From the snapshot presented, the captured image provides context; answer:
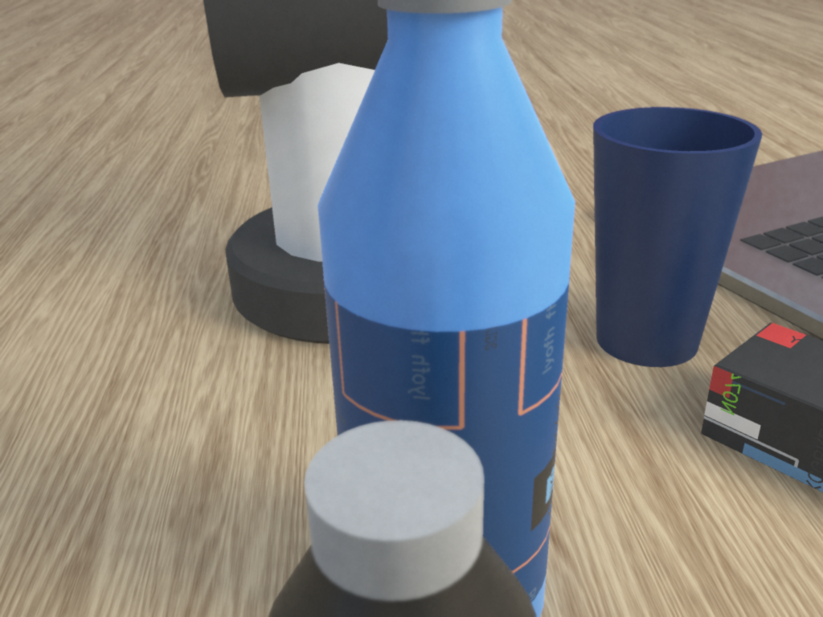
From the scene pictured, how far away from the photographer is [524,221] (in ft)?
0.587

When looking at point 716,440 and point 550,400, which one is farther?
point 716,440

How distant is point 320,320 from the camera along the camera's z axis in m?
0.399

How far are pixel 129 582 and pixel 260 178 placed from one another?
408mm

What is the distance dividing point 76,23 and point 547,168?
1344 mm

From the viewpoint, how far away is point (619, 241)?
0.357m

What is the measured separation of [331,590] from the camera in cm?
13.4

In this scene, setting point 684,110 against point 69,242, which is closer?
point 684,110

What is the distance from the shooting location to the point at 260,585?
27.2 centimetres

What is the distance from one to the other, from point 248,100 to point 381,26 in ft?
1.745

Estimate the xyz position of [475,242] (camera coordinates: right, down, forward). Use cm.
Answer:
(1.4, -1.4, 17.5)

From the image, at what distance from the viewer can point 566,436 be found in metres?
0.338

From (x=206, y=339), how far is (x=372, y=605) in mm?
305

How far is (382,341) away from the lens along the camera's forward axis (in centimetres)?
19.1

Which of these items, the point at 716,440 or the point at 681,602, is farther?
the point at 716,440

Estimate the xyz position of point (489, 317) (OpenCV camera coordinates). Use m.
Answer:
(0.018, 0.002, 0.184)

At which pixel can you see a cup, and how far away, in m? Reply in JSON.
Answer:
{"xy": [664, 225], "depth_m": 0.341}

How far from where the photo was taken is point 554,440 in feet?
0.734
